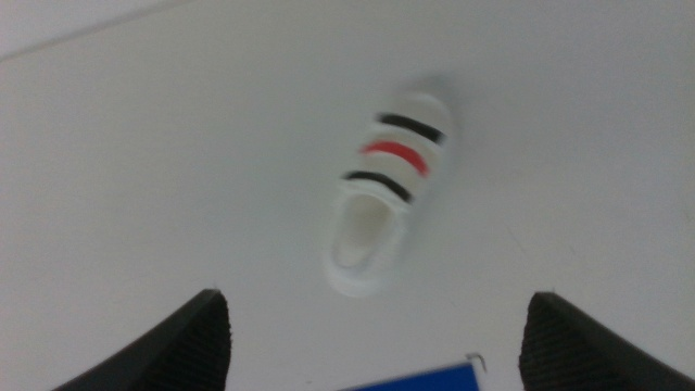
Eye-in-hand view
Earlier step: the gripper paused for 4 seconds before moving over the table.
Measure the straight-line distance from pixel (89, 289) to the shoe at (382, 209). Answer in a sentence.
Answer:
The real-world distance between pixel (89, 289) and the shoe at (382, 209) is approximately 0.210 metres.
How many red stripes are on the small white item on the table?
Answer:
One
In this picture, how far from the camera is pixel (428, 27)? Answer in a sentence.
Answer:
Looking through the camera, pixel (428, 27) is about 0.327 metres away.
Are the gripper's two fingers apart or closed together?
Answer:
Apart
Pixel (273, 154) — depth? Answer in a sentence.
Answer:
The estimated depth of pixel (273, 154) from the camera is 0.324 metres.
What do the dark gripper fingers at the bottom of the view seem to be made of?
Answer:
They seem to be made of black plastic or rubber.
Which is nearer to us in this shot, the shoe at (382, 209) or pixel (95, 111)? Answer in a sentence.
Answer:
Looking at the shoe at (382, 209) and pixel (95, 111), what sits nearer the lens is the shoe at (382, 209).
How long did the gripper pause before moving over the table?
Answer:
4 seconds
